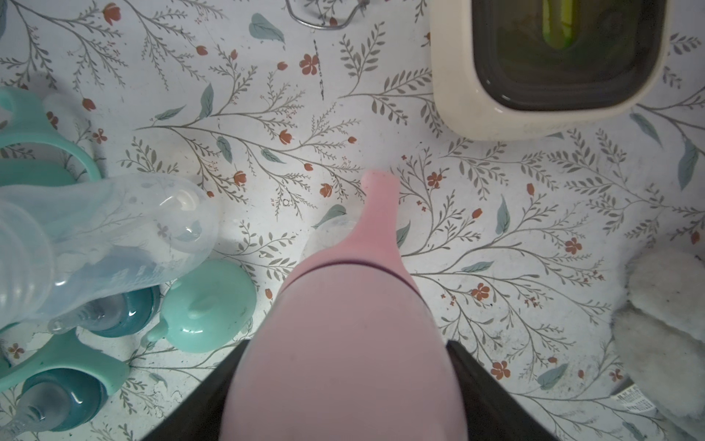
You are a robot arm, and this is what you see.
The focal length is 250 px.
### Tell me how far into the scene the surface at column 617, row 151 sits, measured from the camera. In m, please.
Depth: 0.217 m.

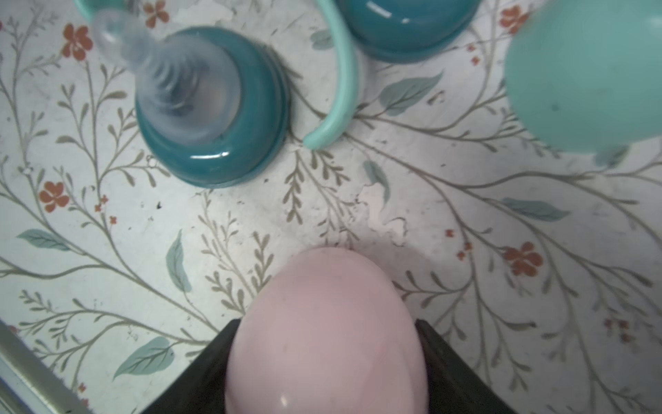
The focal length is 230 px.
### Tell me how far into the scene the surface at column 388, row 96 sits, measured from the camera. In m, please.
Depth: 0.111 m.

